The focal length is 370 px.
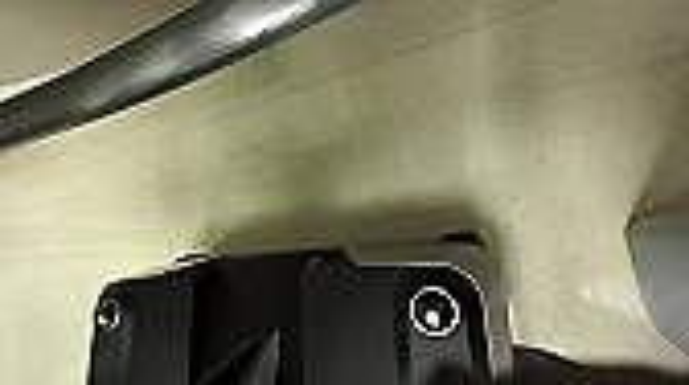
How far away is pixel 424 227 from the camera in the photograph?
0.72m

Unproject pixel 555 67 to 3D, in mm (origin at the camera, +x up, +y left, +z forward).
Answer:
(224, -378, 661)

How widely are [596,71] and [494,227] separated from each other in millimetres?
319

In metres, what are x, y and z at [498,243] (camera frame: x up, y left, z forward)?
(-0.093, -0.280, 0.672)

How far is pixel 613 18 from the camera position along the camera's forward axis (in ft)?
2.08

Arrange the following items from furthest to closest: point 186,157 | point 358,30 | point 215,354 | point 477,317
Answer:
point 186,157 > point 358,30 > point 215,354 > point 477,317

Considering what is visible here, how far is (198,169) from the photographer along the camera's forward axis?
94.9cm

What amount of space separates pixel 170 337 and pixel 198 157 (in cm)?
50.7

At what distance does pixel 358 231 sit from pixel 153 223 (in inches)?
23.11

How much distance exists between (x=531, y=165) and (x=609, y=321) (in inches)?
11.09

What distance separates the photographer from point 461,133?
712 millimetres

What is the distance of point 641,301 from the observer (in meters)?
0.59

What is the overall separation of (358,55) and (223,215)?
49.3 centimetres

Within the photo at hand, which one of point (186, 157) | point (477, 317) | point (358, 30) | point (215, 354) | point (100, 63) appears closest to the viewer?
point (100, 63)

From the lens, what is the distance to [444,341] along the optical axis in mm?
410

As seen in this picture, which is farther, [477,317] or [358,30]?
[358,30]

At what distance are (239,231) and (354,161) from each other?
1.083 feet

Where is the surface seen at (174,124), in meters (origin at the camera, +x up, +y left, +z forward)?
(0.181, 0.453, 0.993)

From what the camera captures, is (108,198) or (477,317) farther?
(108,198)

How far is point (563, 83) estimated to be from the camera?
654 mm

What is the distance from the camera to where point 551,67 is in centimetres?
66.3

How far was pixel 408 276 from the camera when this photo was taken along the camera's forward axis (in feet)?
1.44
